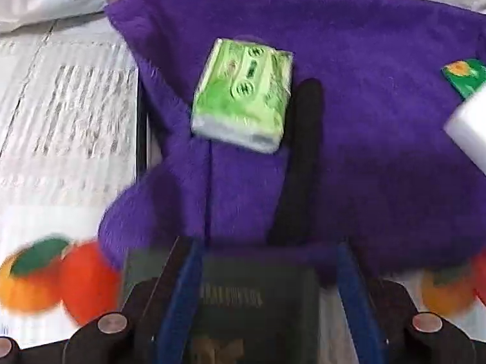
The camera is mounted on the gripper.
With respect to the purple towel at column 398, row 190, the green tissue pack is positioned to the left in the frame.
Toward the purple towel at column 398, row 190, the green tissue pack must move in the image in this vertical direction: down.
